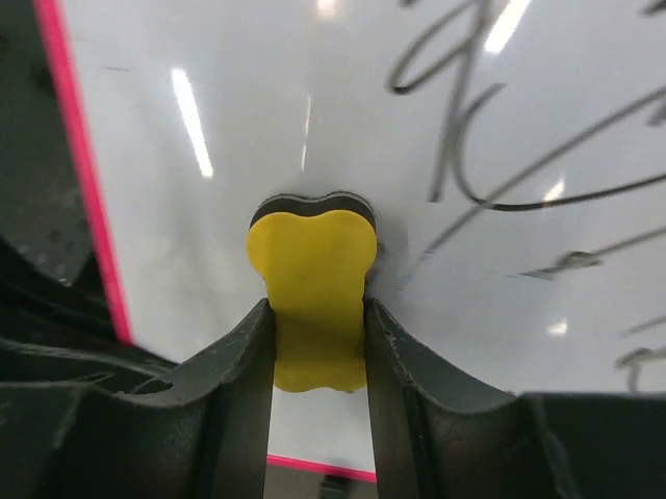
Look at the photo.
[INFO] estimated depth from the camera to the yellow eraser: 12.0 centimeters
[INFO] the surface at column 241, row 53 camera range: 11.9 centimeters
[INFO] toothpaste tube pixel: toothpaste tube not visible
